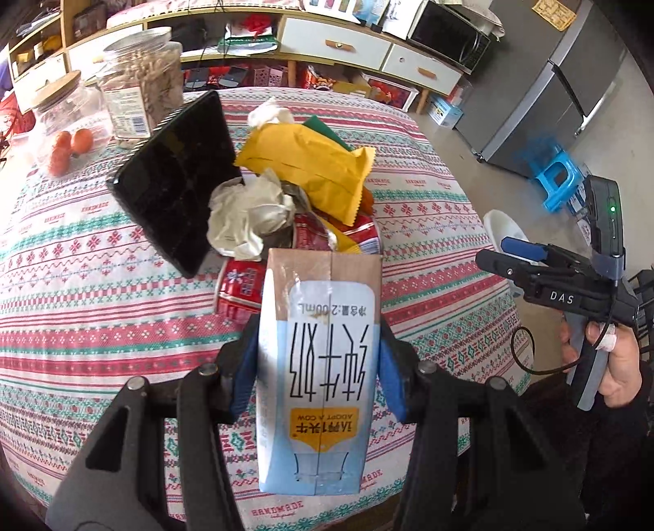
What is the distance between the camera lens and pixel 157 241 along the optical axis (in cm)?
14.8

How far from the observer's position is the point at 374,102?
1.445 ft

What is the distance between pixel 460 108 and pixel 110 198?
1.727m

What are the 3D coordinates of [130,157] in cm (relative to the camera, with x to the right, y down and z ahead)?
(-10.6, -5.7, 10.6)

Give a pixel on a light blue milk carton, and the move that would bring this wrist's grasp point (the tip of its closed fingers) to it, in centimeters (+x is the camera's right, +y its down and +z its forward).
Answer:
(319, 368), offset (0.1, 0.9, -3.8)

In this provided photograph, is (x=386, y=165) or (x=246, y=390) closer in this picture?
(x=246, y=390)

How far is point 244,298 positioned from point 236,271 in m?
0.019

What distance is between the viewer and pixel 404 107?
1.171 meters

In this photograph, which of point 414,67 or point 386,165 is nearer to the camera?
point 386,165

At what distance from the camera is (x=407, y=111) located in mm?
1207

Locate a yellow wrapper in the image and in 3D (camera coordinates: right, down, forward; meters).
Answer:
(311, 172), at (-0.004, -0.071, 0.203)

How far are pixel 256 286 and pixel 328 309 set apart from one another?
2.99 inches

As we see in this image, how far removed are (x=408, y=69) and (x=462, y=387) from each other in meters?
1.338

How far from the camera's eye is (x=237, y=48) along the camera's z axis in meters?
0.679

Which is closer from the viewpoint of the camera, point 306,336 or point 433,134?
point 306,336

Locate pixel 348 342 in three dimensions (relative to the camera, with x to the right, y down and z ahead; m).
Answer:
(0.013, 0.034, 0.097)

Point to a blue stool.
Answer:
(556, 176)

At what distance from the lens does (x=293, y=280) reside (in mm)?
102

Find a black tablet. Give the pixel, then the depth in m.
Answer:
(176, 180), 0.152 m

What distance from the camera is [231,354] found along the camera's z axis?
84 mm

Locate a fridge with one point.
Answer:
(564, 82)

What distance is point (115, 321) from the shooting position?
0.522 ft
